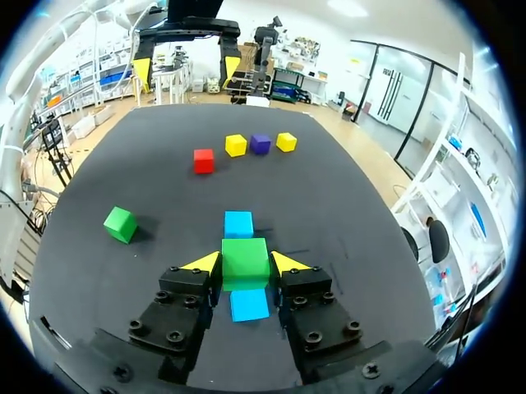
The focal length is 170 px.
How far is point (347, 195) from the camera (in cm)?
29.7
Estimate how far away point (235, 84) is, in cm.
307.9
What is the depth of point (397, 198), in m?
1.662
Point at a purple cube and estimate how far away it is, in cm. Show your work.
Location: (260, 144)
Endpoints: (259, 155), (261, 134)
Apparent size = √((261 - 259)² + (155 - 134)²) = 21 px
True size ≈ 4.2 cm
Depth = focal length × true size / apparent size = 170 × 4.2 / 21 = 34.0 cm
